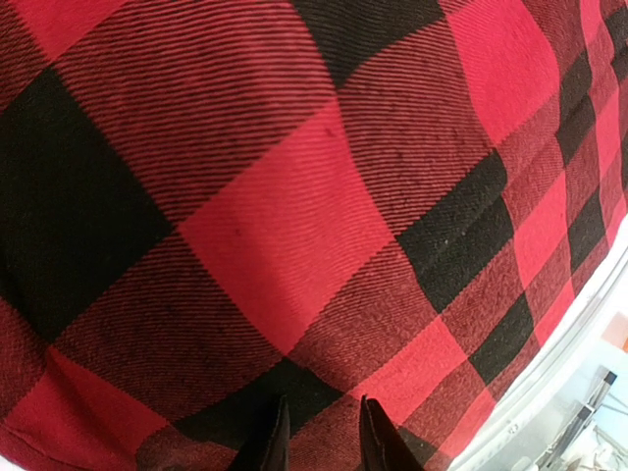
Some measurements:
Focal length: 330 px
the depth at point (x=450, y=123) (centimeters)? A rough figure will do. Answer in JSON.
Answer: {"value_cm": 7}
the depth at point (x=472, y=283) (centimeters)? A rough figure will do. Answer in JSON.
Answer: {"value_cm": 10}
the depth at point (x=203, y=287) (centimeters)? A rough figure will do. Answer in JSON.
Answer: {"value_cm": 7}
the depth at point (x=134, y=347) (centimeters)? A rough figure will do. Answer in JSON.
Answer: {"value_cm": 7}
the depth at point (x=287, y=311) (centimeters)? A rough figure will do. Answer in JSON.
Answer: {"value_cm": 8}
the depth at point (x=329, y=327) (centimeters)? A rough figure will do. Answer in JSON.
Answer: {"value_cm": 8}
